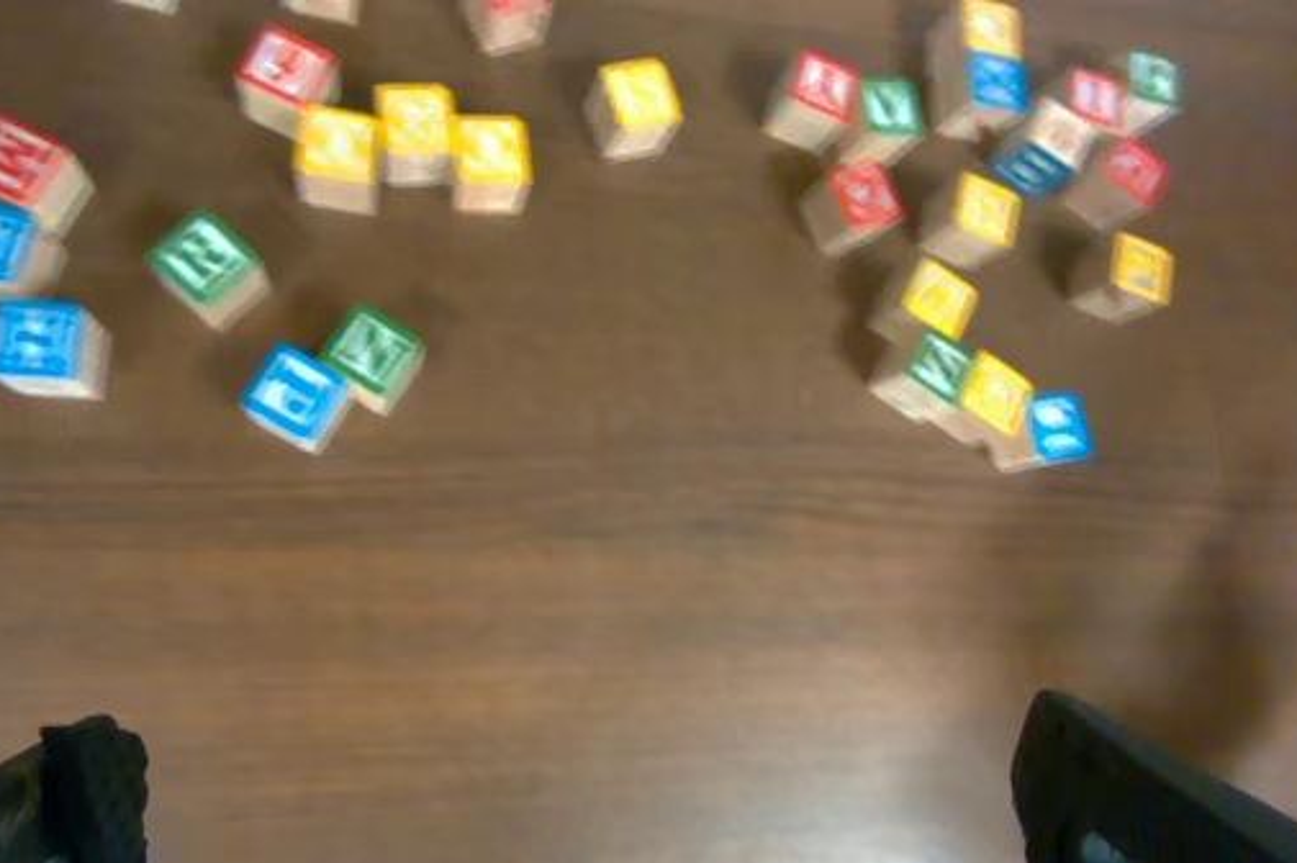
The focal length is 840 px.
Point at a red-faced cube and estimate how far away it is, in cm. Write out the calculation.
Position in the image: (19, 168)
Edges: (11, 203), (45, 134)
Span in the image = √((45 − 11)² + (203 − 134)²) = 77 px
Physical span ≈ 3.1 cm
Distance from the camera = focal length × physical span ÷ span in the image = 840 × 3.1 ÷ 77 = 33.8 cm
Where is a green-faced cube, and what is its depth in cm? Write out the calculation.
Position in the image: (373, 350)
Edges: (339, 332), (406, 383)
Span in the image = √((406 − 339)² + (383 − 332)²) = 84 px
Physical span ≈ 3.4 cm
Distance from the camera = focal length × physical span ÷ span in the image = 840 × 3.4 ÷ 84 = 34.0 cm
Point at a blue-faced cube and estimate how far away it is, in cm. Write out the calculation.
Position in the image: (299, 396)
Edges: (259, 375), (338, 422)
Span in the image = √((338 − 259)² + (422 − 375)²) = 92 px
Physical span ≈ 3.5 cm
Distance from the camera = focal length × physical span ÷ span in the image = 840 × 3.5 ÷ 92 = 32.0 cm
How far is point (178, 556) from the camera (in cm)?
33.7
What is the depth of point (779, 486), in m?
0.40
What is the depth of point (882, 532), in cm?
40.5
